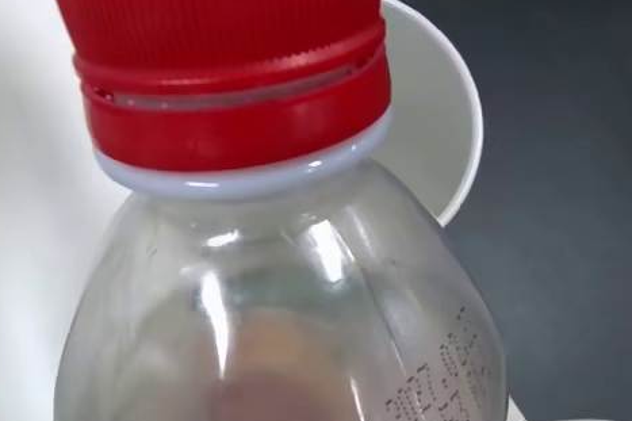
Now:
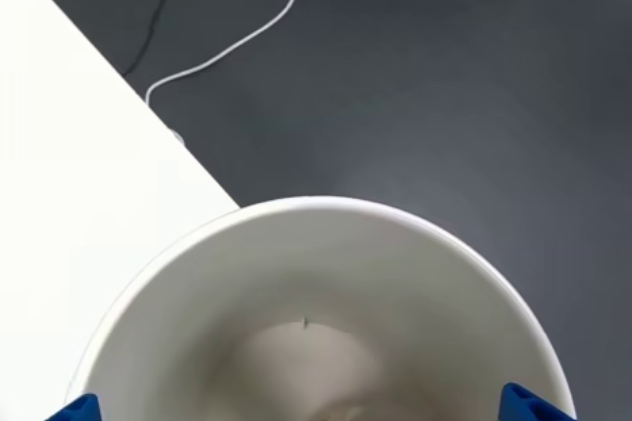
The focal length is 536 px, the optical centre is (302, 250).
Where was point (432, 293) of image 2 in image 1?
[414, 82]
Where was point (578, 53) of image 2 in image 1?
out of view
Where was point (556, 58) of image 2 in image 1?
out of view
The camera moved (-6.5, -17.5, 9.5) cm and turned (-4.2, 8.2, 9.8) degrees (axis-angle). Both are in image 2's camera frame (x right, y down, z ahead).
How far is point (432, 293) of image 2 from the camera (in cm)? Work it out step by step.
In image 1: (414, 82)
Lens distortion: small
Corrected for the turn = (414, 82) rotated by (4.2, -8.2, -9.8) degrees = (304, 30)
Shift in y = 30 - 293 = -263 px
Pixels from centre = 30 - 250 = -220 px
Depth = (focal length * move down - pixels from centre * move ahead) / shift = (536 * (-17.5) - (-220) * 9.5) / (-263) = (-9380 - (-2090)) / (-263) = -7290 / (-263) = 27.7 cm
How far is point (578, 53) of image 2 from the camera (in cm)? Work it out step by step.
In image 1: out of view, so can't triangulate
Depth: about 138.1 cm
